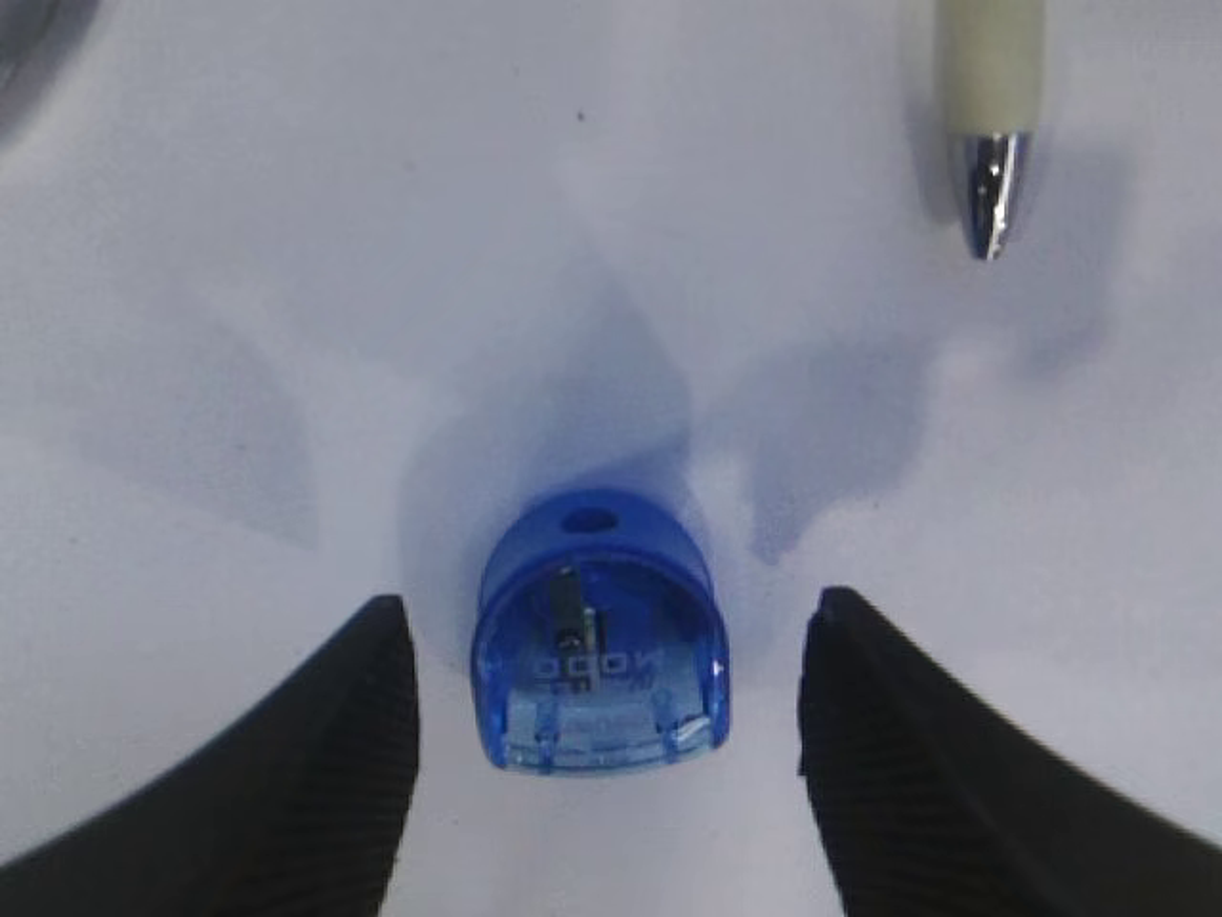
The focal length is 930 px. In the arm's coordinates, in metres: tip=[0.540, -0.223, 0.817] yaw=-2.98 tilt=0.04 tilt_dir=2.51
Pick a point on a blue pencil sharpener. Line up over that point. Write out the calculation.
Blue pencil sharpener: pixel (598, 639)
Where the gripper would land: (603, 600)
Error right in the picture ≈ 0.000 m
Error up in the picture ≈ -0.006 m
Picture right, in the arm's axes = (cos(yaw), sin(yaw)) = (cos(-2.98), sin(-2.98)) = (-0.987, -0.161)
Picture up, in the arm's axes = (-sin(yaw), cos(yaw)) = (0.161, -0.987)
Move = error right × picture right + error up × picture up = 0.000 × (-0.987, -0.161) + (-0.006) × (0.161, -0.987) = (-0.001, 0.006) m
Target = tip + move = (0.540, -0.223) + (-0.001, 0.006) = (0.539, -0.217) m
Distance to move = √((-0.001)² + 0.006²) = 0.006 m
Already lined up (within 0.02 m)? 0.006 < 0.02, so yes
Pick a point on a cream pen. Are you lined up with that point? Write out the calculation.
Cream pen: pixel (991, 115)
Where the gripper would land: (603, 600)
Error right in the picture ≈ 0.047 m
Error up in the picture ≈ 0.060 m
Picture right, in the arm's axes = (cos(yaw), sin(yaw)) = (cos(-2.98), sin(-2.98)) = (-0.987, -0.161)
Picture up, in the arm's axes = (-sin(yaw), cos(yaw)) = (0.161, -0.987)
Move = error right × picture right + error up × picture up = 0.047 × (-0.987, -0.161) + 0.060 × (0.161, -0.987) = (-0.037, -0.067) m
Target = tip + move = (0.540, -0.223) + (-0.037, -0.067) = (0.503, -0.290) m
Distance to move = √((-0.037)² + (-0.067)²) = 0.077 m
Lined up (within 0.02 m)? 0.077 ≥ 0.02, so no
